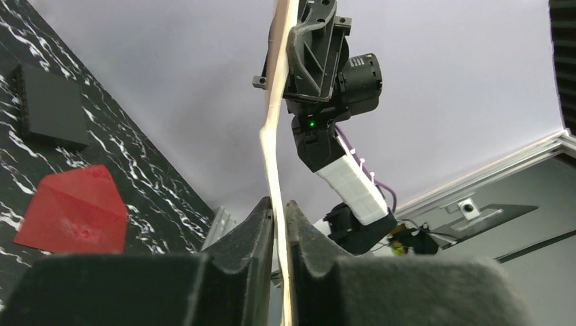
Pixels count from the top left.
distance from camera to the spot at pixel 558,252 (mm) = 2416
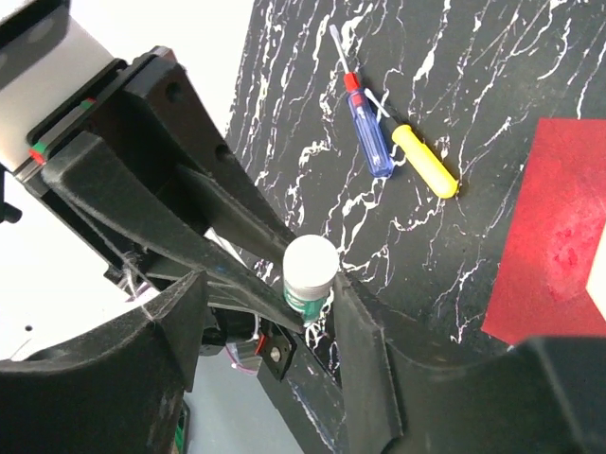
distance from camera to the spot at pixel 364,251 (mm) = 439
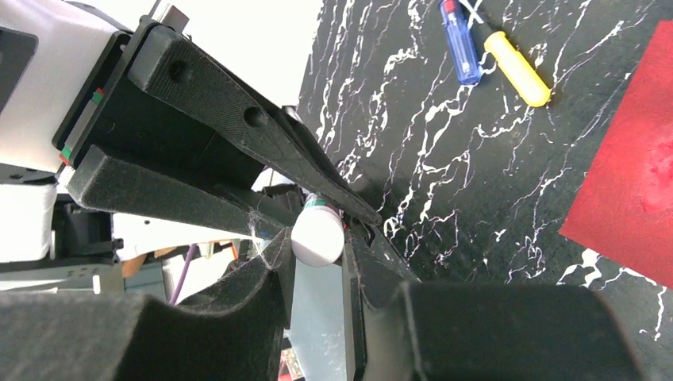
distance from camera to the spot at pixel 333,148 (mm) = 613
